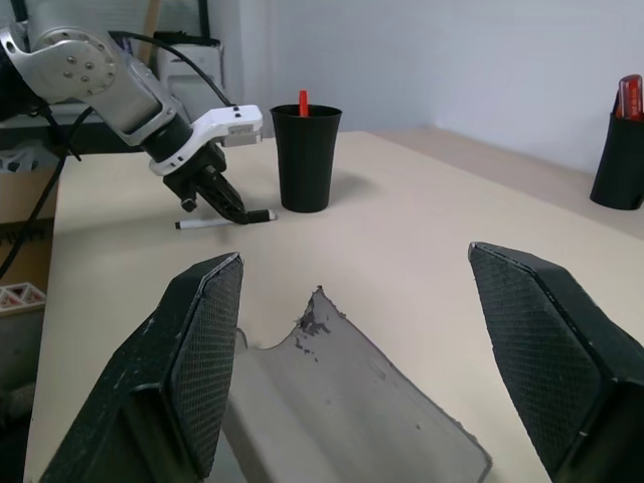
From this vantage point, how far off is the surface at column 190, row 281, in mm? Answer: Estimated at 78 mm.
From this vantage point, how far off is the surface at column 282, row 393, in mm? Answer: Estimated at 238 mm.
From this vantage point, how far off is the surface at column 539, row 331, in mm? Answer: Estimated at 71 mm.
